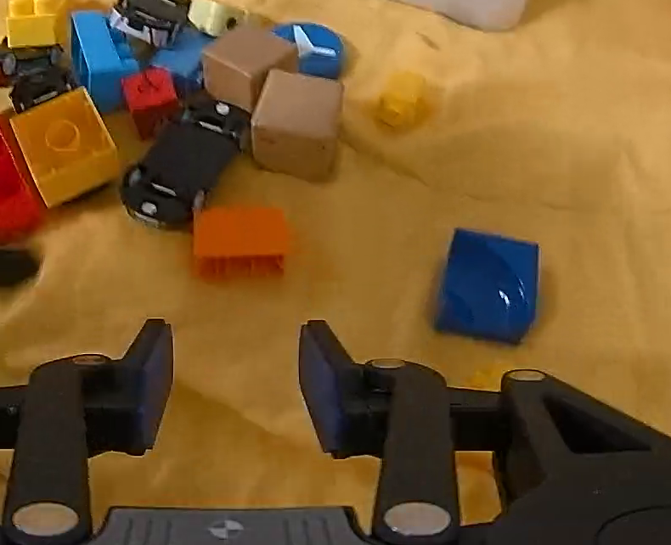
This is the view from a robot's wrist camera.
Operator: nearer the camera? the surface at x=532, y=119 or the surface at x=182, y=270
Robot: surface at x=182, y=270
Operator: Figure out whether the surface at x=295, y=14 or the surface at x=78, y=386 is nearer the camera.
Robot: surface at x=78, y=386
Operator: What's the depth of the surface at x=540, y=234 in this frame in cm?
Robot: 23.0
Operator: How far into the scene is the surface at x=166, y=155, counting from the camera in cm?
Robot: 22.2
